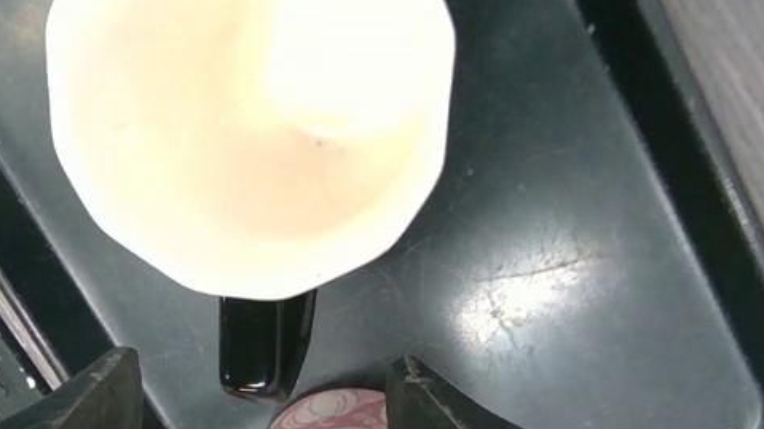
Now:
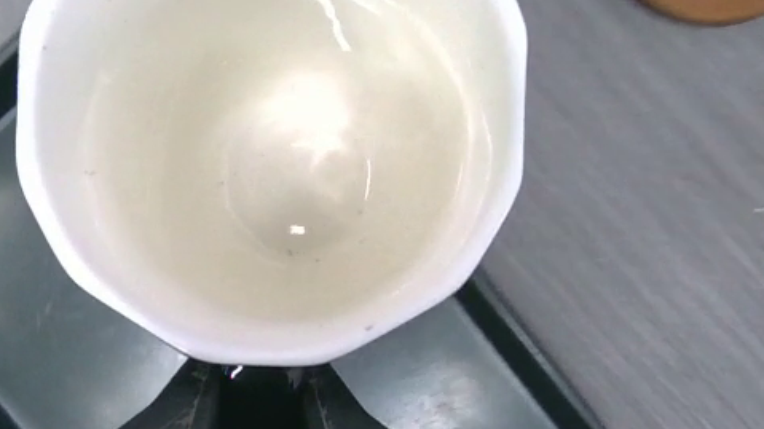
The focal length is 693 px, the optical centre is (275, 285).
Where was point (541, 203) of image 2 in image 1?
out of view
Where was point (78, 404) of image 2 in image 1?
hidden
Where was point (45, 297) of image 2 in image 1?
hidden
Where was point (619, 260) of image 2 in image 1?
out of view
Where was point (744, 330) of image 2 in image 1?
out of view
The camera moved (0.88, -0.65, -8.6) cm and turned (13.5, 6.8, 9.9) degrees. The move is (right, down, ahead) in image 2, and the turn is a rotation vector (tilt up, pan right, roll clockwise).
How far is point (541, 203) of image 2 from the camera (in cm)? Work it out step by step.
Same point in image 1: out of view, so can't triangulate
Depth ≈ 31.8 cm
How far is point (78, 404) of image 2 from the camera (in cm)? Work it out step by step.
Same point in image 1: hidden, so can't triangulate
Depth ≈ 34.8 cm
